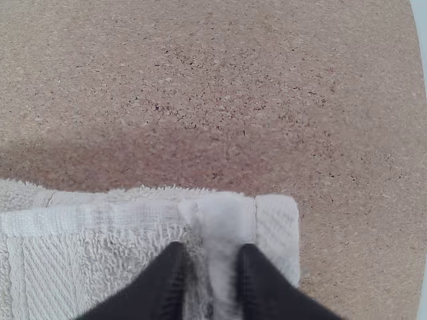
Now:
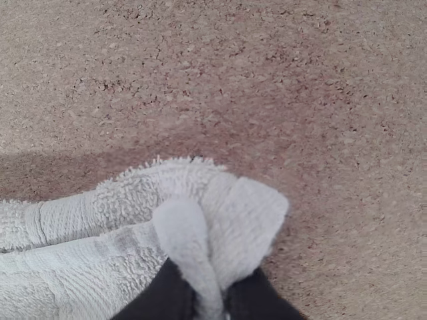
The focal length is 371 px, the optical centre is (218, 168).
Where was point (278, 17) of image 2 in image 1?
[291, 90]
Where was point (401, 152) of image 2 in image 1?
[363, 197]
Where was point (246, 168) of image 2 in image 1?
[254, 190]
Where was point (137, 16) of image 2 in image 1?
[191, 63]
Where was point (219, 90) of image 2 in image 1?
[243, 131]
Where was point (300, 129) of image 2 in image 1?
[295, 169]
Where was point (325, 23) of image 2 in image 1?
[322, 100]
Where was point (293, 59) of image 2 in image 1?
[297, 121]
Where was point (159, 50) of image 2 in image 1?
[203, 92]
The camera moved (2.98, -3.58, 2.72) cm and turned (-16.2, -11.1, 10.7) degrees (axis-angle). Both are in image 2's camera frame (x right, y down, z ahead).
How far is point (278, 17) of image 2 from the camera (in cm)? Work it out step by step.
Same point in image 1: (291, 90)
Lens distortion: too large to triangulate
Depth by eye ≈ 10.0 cm
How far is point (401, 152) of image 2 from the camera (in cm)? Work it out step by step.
Same point in image 1: (363, 197)
Lens distortion: too large to triangulate
Depth by eye ≈ 10.0 cm
